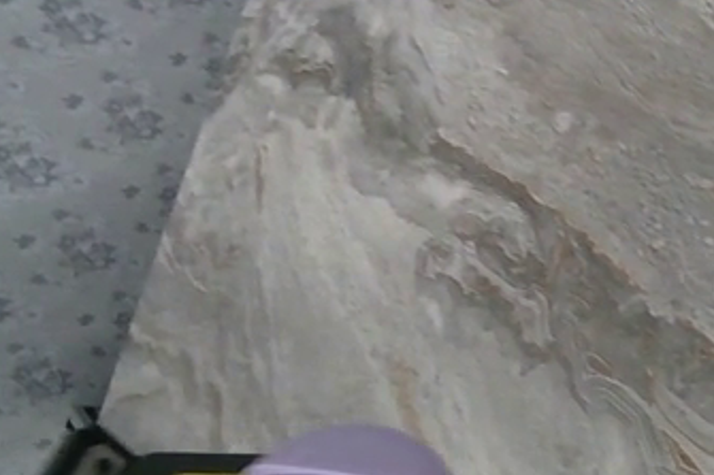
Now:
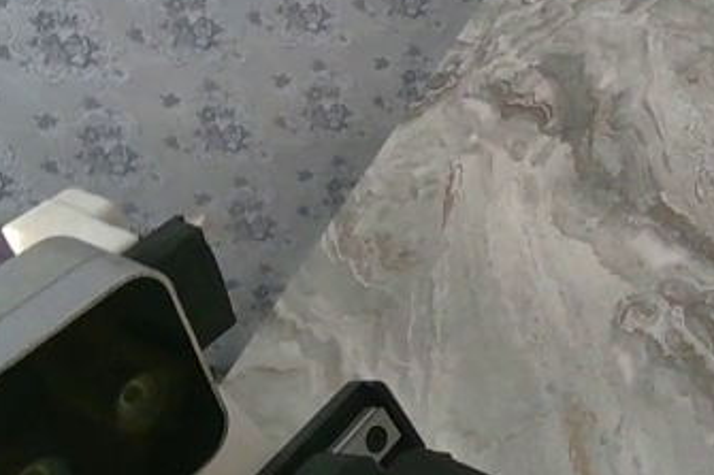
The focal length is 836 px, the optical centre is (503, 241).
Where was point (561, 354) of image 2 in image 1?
[378, 316]
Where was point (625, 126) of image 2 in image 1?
[398, 69]
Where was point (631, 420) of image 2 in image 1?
[447, 367]
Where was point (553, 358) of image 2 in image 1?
[372, 322]
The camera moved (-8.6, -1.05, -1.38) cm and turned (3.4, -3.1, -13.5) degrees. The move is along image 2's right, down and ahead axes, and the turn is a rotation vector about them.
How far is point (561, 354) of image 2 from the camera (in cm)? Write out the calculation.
In image 1: (378, 316)
Lens distortion: small
Corrected for the turn = (378, 316) rotated by (-3.4, 3.1, 13.5) degrees = (403, 339)
Disparity in x = 403 - 561 = -158 px
Pixels from centre = 403 - 503 = -100 px
Depth = (focal length * move right - pixels from centre * move ahead) / disparity = (836 * (-8.6) - (-100) * (-1.38)) / (-158) = (-7189.6 - 138) / (-158) = -7327.6 / (-158) = 46.4 cm
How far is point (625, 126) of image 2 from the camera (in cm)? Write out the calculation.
In image 1: (398, 69)
Lens distortion: small
Corrected for the turn = (398, 69) rotated by (-3.4, 3.1, 13.5) degrees = (481, 106)
Disparity in x = 481 - 625 = -144 px
Pixels from centre = 481 - 503 = -22 px
Depth = (focal length * move right - pixels from centre * move ahead) / disparity = (836 * (-8.6) - (-22) * (-1.38)) / (-144) = (-7189.6 - 30.36) / (-144) = -7219.96 / (-144) = 50.1 cm
